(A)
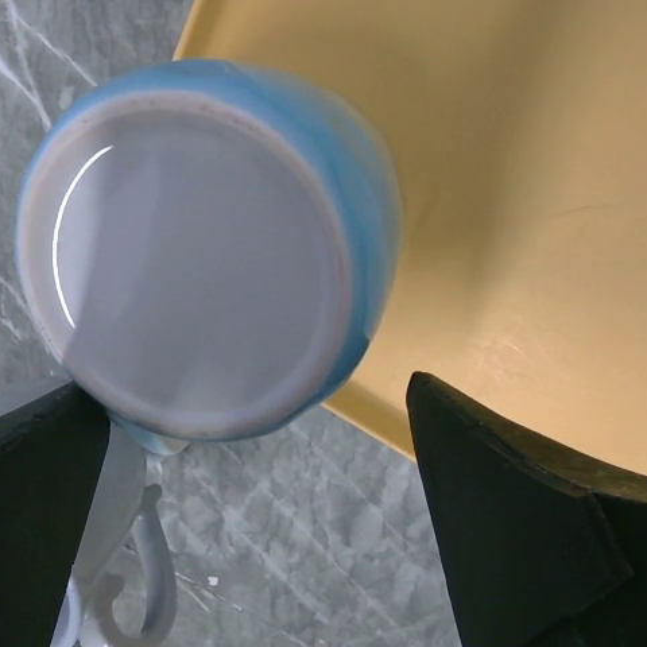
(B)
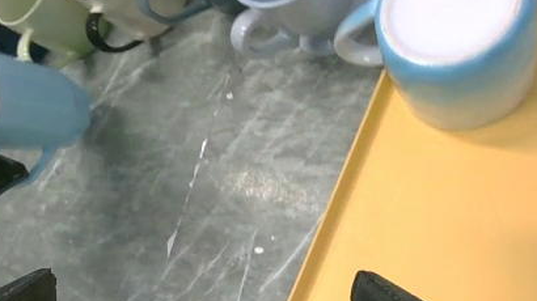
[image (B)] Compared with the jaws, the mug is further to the right in the image.
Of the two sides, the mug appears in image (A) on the left.
